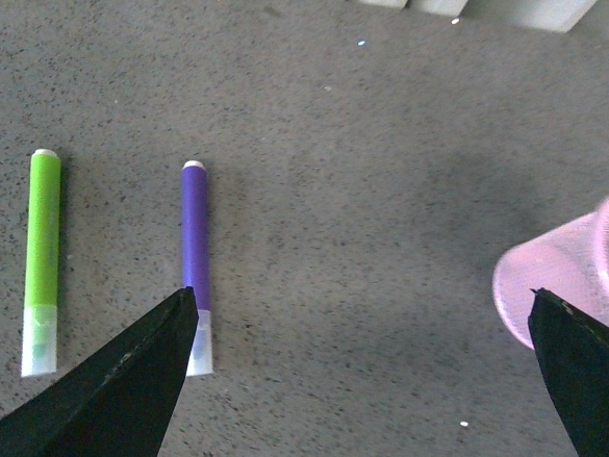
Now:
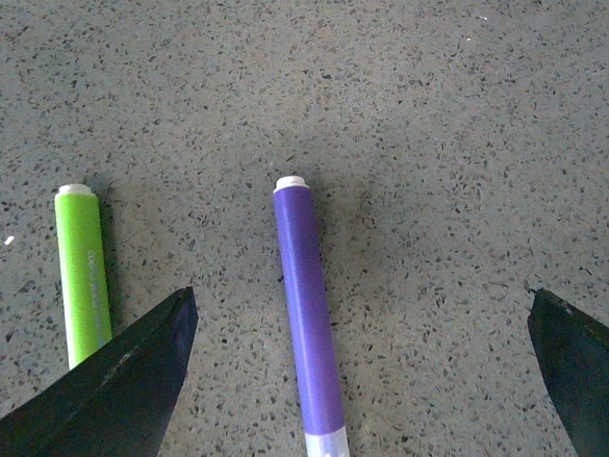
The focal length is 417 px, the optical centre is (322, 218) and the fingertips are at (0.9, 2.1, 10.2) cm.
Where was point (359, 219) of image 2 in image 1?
[235, 193]
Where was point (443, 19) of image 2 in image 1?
[303, 85]
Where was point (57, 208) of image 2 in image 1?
[32, 162]
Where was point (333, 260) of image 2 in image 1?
[216, 216]
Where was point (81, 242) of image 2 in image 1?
[47, 185]
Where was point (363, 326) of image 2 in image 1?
[230, 257]
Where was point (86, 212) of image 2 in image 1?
[53, 167]
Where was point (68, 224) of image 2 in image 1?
[38, 172]
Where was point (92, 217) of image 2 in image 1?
[56, 171]
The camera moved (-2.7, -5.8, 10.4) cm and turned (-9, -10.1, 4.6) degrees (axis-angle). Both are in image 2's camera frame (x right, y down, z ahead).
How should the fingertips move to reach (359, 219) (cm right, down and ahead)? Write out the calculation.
Same point in image 1: (235, 193)
Lens distortion: small
Without the rotation = (235, 193) rotated by (9, 10.1, -4.6) degrees = (304, 131)
Parallax in y = 131 - 219 = -88 px
Pixels from centre = 131 - 218 = -87 px
Depth = (focal length * move down - pixels from centre * move ahead) / parallax = (417 * (-5.8) - (-87) * 10.4) / (-88) = (-2418.6 - (-904.8)) / (-88) = -1513.8 / (-88) = 17.2 cm
Right of the camera = (x - centre x) * depth / focal length = (359 - 322) * 17.2 / 417 = 1.5 cm
Down from the camera = (y - centre y) * depth / focal length = (219 - 218) * 17.2 / 417 = 0.0 cm
Offset = (right, down, depth) - fingertips = (1.5, 0.0, 17.2) - (0.9, 2.1, 10.2) = (0.6, -2.1, 7.0) cm
Between the fingers? no
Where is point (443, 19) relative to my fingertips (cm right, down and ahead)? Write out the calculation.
Same point in image 1: (303, 85)
Lens distortion: small
Without the rotation = (303, 85) rotated by (9, 10.1, -4.6) degrees = (364, 6)
Parallax in x = 364 - 443 = -79 px
Pixels from centre = 364 - 322 = 42 px
Depth = (focal length * move right - pixels from centre * move ahead) / parallax = (417 * (-2.7) - 42 * 10.4) / (-79) = (-1125.9 - 436.8) / (-79) = -1562.7 / (-79) = 19.8 cm
Right of the camera ~ 5.9 cm
Down from the camera ~ -9.6 cm
Offset = (right, down, depth) - fingertips = (5.9, -9.6, 19.8) - (0.9, 2.1, 10.2) = (5.0, -11.7, 9.6) cm
Between the fingers? no
